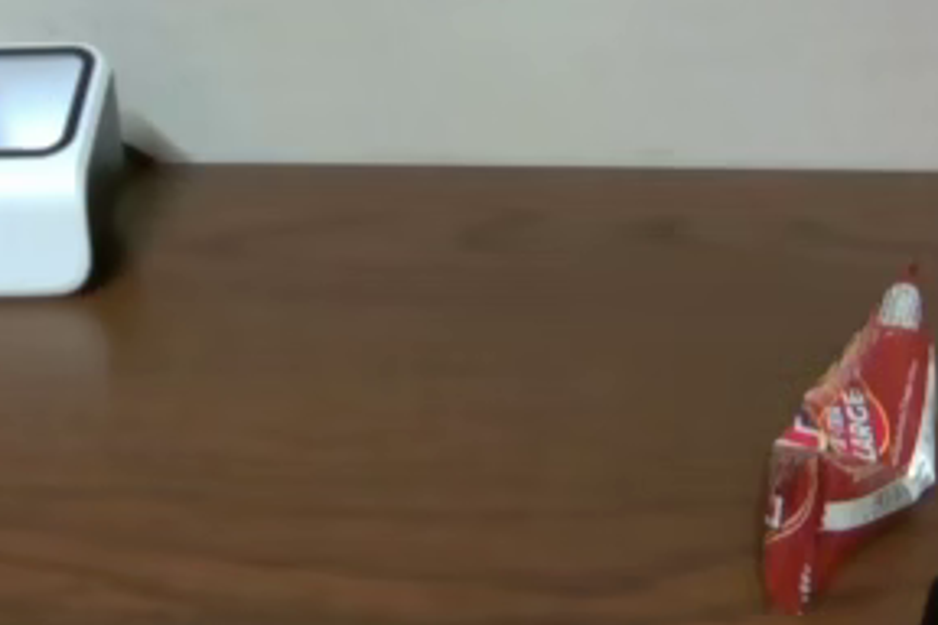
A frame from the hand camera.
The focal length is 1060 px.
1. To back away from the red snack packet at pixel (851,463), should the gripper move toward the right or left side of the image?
Left
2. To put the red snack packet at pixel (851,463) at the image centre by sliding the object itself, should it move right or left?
Left
